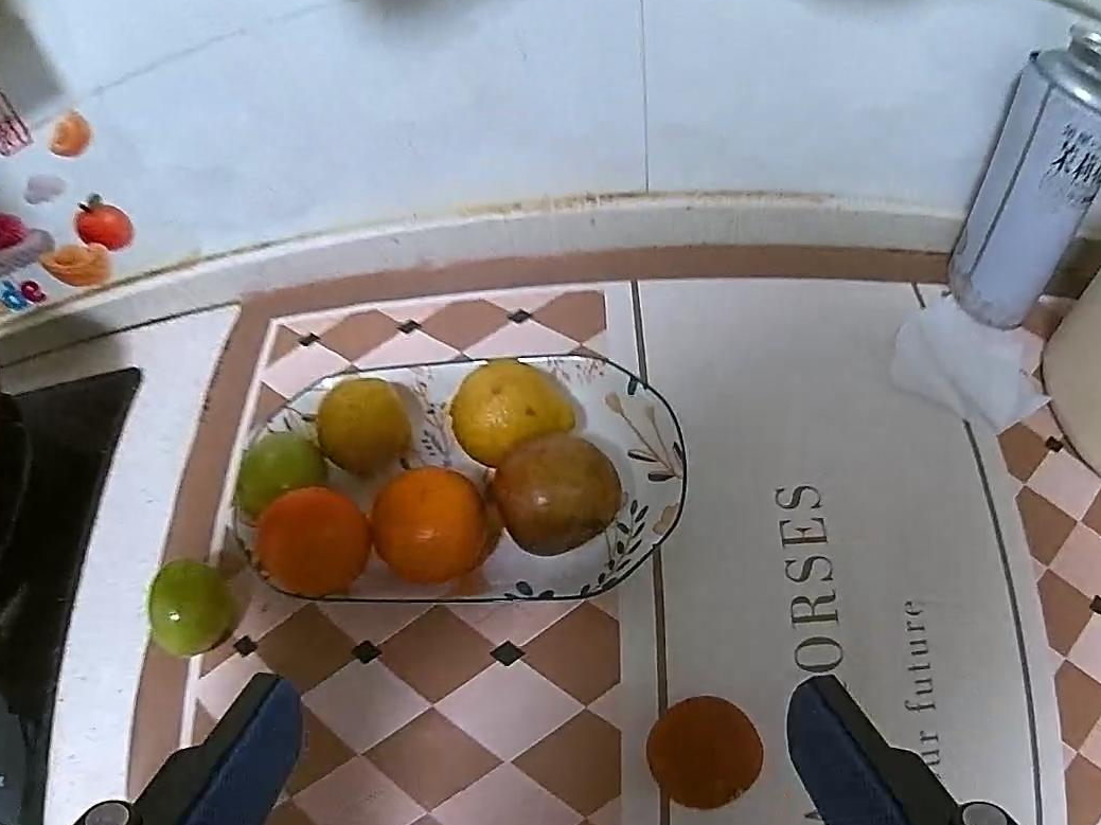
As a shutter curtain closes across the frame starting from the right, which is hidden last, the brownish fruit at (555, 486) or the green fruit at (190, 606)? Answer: the green fruit
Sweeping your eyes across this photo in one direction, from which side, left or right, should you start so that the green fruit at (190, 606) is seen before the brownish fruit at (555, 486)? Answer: left
